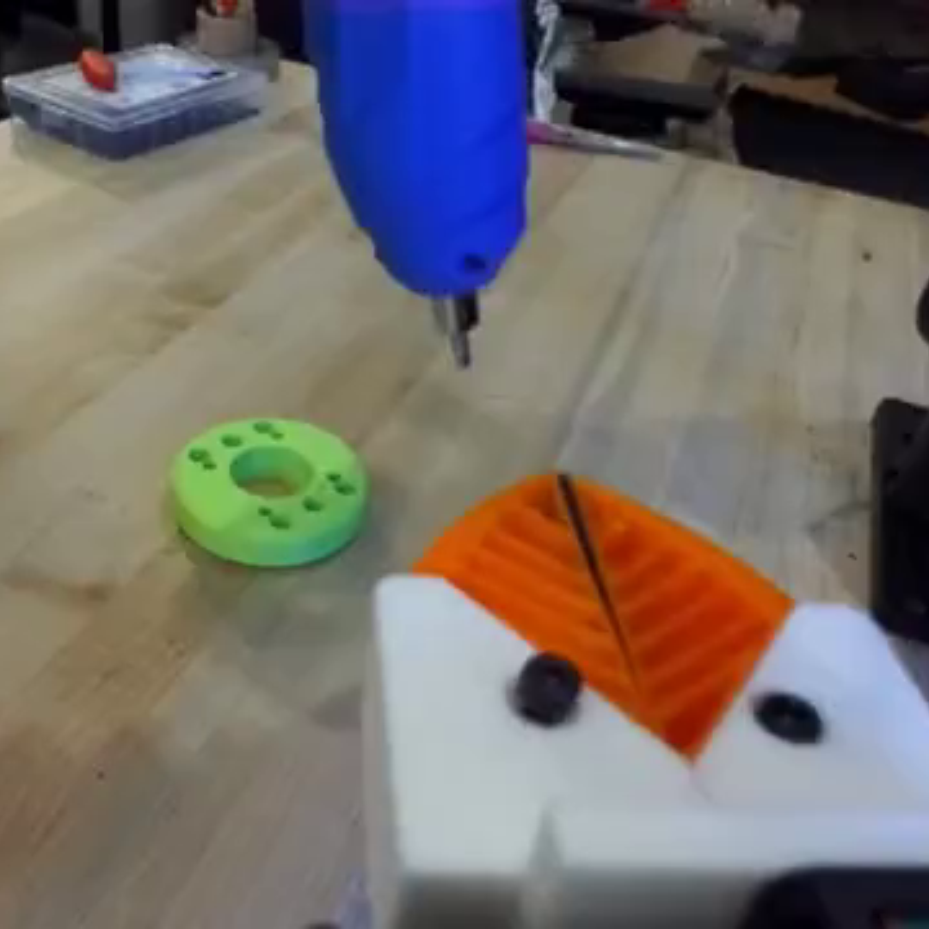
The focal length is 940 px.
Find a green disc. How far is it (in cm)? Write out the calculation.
Position in the image: (269, 481)
Edge pixels: (171, 492), (367, 492)
Apparent span = 367 − 171 = 196 px
True span ≈ 8.6 cm
Distance from the camera = focal length × true span / apparent span = 940 × 8.6 / 196 = 41.2 cm
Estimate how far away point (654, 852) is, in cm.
7.9
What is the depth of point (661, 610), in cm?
13.2
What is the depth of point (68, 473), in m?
0.44
